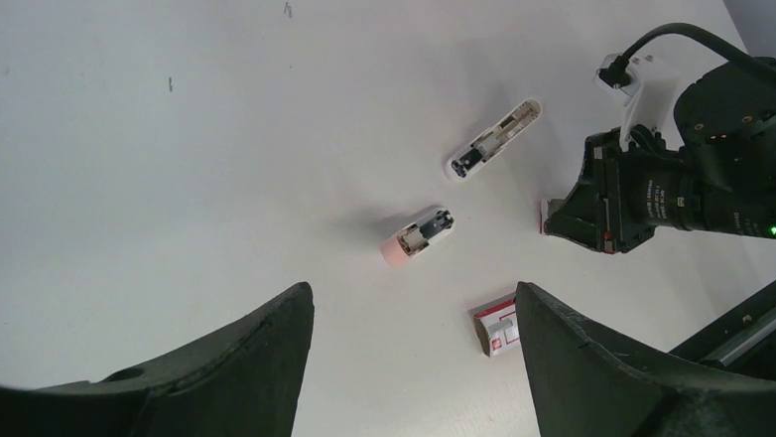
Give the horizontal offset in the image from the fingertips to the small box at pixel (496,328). Right 7.2 centimeters
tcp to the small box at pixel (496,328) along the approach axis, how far 10.5 centimeters
